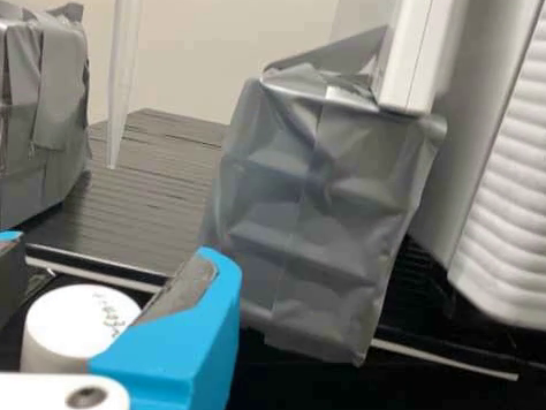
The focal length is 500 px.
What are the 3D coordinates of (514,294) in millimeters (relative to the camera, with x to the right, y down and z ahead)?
(94, 35, 203)

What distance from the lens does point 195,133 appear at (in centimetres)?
66.7

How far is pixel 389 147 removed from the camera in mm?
210

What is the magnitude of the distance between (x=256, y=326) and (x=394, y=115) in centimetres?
11.9

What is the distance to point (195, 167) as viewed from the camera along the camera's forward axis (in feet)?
1.642

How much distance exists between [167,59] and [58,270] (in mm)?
637

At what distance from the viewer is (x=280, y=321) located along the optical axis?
24.2 centimetres

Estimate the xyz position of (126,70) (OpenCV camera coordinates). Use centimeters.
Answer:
(-6.4, -5.8, 21.7)

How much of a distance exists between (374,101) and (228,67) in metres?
0.661

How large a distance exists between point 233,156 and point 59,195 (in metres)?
0.166

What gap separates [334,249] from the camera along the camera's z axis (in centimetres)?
22.7

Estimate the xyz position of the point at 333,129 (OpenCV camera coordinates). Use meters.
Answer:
(0.025, -0.031, 0.210)

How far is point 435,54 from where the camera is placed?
0.196 metres

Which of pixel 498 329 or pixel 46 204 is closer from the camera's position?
pixel 498 329

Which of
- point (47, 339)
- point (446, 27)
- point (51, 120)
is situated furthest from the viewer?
point (51, 120)

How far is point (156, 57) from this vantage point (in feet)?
2.781

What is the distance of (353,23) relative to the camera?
17.49 inches

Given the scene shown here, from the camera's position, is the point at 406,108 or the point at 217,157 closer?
the point at 406,108

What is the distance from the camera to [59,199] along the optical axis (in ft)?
1.084

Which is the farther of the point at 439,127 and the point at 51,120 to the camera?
the point at 51,120

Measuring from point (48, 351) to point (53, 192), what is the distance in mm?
186

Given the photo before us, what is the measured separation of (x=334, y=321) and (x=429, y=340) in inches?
2.54

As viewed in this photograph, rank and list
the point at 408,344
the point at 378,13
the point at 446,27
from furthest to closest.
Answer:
the point at 378,13 → the point at 408,344 → the point at 446,27
